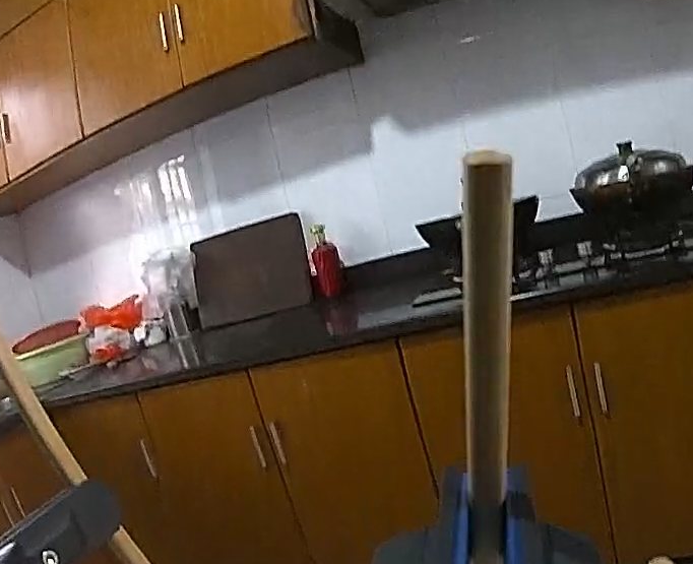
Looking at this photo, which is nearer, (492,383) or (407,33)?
(492,383)

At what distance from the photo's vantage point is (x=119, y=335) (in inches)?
84.80

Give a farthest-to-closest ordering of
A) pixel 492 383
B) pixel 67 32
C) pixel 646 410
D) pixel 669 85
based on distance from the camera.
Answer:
pixel 67 32
pixel 669 85
pixel 646 410
pixel 492 383

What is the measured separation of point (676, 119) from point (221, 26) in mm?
1318

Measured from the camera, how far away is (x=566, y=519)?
130.1 cm

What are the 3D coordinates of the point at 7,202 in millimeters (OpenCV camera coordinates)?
(-1368, -331, 2219)

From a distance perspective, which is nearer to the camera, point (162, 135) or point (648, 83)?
point (648, 83)

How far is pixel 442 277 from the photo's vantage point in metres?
1.688

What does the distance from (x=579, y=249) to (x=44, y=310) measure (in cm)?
218.2

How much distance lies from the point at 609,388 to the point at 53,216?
2215 millimetres

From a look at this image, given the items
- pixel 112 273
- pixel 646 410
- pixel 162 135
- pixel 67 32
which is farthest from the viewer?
pixel 112 273

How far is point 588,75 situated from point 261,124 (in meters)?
1.047

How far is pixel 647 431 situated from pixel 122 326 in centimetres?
177.7

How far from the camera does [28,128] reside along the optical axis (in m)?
1.912

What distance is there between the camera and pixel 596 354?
122.2cm

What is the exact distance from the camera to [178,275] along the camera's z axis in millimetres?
2059

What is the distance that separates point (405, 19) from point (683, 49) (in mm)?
844

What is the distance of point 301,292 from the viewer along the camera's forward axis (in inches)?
78.09

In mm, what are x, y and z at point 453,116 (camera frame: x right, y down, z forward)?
(307, -500, 1813)

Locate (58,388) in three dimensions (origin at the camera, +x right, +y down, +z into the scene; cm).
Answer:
(-96.6, 32.2, 188.9)

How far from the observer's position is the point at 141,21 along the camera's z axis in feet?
5.578

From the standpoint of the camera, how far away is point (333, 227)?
1985 mm

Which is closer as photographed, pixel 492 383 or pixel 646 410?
pixel 492 383
